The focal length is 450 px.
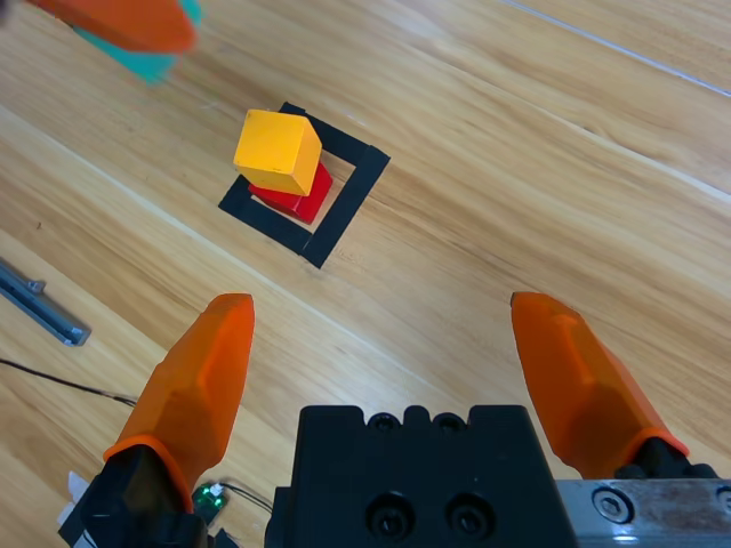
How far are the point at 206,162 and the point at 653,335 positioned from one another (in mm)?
361

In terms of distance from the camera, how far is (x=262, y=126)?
27.7 cm

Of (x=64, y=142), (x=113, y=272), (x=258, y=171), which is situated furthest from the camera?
(x=64, y=142)

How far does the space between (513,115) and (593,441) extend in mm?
290

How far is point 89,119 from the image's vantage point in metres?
0.395

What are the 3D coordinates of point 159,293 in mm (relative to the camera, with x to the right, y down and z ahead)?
(-167, 8, 361)

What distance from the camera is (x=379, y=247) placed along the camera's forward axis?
0.338 metres

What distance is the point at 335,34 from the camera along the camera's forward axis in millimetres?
368

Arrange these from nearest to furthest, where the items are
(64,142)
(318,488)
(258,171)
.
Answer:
(318,488)
(258,171)
(64,142)

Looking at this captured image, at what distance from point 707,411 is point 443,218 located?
8.50 inches

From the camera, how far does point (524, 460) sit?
72 millimetres

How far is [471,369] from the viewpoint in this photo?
31.6 cm

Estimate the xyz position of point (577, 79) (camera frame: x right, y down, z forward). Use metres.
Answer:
(0.158, -0.153, 0.331)

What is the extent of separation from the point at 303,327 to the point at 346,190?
111 millimetres

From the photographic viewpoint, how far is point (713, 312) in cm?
29.6

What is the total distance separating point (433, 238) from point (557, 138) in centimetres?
11.7

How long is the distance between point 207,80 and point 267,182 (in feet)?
0.507

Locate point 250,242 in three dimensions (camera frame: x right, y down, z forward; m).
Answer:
(-0.091, -0.032, 0.355)

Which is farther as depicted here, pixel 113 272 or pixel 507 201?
pixel 113 272

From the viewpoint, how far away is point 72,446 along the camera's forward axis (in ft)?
1.162

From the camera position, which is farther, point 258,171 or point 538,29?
point 538,29

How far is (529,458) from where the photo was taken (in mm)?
73
